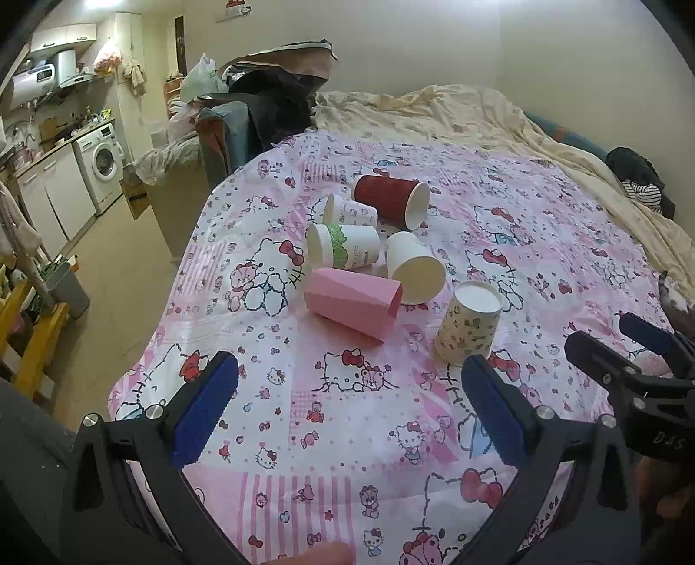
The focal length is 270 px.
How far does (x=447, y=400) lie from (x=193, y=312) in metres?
0.314

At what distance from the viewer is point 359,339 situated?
0.288 metres

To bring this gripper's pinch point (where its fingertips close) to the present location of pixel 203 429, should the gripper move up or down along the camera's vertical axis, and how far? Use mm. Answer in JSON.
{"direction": "down", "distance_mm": 17}

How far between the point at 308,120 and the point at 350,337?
3.503ft

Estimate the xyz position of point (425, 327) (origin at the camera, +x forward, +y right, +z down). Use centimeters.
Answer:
(30.4, 8.9, 5.7)

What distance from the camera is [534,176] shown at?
712mm

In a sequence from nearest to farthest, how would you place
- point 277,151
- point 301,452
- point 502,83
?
point 301,452
point 277,151
point 502,83

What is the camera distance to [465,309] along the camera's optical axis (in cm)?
23.1

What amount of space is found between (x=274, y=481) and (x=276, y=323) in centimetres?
17.4

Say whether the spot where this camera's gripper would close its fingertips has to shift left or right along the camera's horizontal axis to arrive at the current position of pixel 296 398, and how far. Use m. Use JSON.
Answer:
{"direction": "left", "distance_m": 0.048}

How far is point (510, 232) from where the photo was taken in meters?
0.454

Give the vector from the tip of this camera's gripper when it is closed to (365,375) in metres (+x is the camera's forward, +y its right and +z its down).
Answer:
(0.123, 0.017, 0.061)

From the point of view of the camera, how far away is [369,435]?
0.633 ft

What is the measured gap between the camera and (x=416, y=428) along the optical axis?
0.197 metres

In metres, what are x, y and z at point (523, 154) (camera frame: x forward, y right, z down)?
(0.901, 0.765, -0.548)

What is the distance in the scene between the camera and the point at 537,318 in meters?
0.311

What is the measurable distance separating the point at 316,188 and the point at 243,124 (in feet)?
0.819

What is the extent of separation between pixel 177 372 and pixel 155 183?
67.7 cm

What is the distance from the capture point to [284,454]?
0.174m

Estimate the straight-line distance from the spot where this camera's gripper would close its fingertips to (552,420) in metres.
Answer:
0.098

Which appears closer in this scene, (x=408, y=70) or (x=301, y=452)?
(x=301, y=452)

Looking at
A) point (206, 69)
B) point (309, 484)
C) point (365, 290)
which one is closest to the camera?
point (309, 484)

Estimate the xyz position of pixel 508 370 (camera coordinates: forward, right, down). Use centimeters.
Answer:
(24.4, 17.5, 10.1)

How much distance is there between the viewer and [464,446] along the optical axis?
0.187m

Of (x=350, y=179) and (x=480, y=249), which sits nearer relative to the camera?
(x=480, y=249)

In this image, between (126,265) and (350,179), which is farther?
(126,265)

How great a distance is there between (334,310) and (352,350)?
4.6cm
